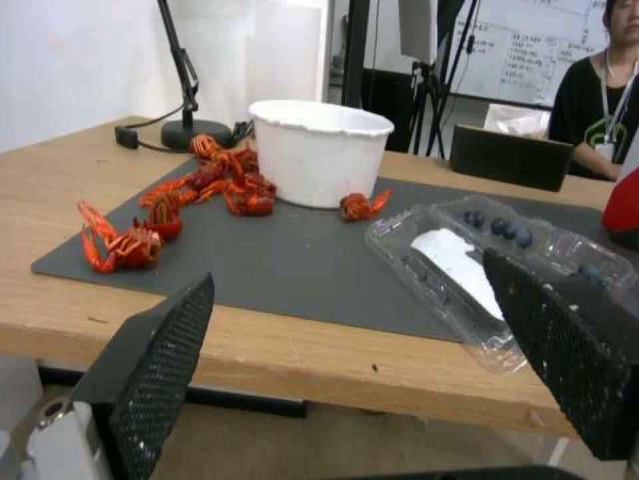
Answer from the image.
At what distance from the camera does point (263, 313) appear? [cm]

The depth is 28.2 cm.

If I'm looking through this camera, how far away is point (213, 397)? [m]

I'd estimate 1.190 m.

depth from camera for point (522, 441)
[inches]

I'd estimate 47.7 in.

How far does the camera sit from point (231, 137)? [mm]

Approximately 706 mm.

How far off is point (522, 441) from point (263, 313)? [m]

Close to 1.338 m.

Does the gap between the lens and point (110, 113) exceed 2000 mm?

no

